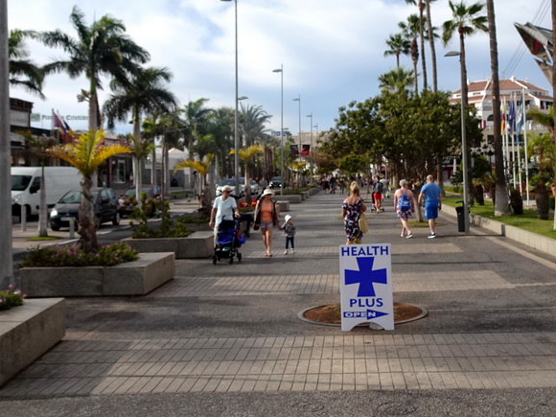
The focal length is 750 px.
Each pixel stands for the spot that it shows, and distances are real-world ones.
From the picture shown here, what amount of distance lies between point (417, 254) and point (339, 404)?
1100cm

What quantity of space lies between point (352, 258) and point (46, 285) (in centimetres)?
541

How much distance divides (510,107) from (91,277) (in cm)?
3307

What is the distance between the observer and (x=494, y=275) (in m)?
12.7

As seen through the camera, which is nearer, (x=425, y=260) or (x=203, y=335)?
(x=203, y=335)

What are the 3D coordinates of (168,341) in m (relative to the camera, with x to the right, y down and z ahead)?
(-1.16, 1.41, 8.24)

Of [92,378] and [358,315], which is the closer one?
[92,378]

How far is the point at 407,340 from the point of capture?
25.8ft

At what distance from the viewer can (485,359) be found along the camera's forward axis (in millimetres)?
6990

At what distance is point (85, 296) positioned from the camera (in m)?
11.5

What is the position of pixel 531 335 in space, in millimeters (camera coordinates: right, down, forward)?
(2690, 1339, 7990)

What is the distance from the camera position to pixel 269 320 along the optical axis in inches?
364

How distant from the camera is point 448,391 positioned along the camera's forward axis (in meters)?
6.04

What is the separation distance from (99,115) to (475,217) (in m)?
21.9

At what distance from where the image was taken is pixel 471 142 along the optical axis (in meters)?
33.7

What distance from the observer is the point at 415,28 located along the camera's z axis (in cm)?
5469

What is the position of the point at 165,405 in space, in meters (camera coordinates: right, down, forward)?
(-0.85, 1.50, 5.94)

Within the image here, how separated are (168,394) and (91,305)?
16.0 ft

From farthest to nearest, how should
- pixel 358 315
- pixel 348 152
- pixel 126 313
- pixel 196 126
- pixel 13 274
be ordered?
pixel 196 126, pixel 348 152, pixel 13 274, pixel 126 313, pixel 358 315

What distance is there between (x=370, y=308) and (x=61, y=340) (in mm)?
3357

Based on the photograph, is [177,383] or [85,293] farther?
[85,293]

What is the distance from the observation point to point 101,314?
10.0 meters

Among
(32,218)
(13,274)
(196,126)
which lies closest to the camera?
(13,274)
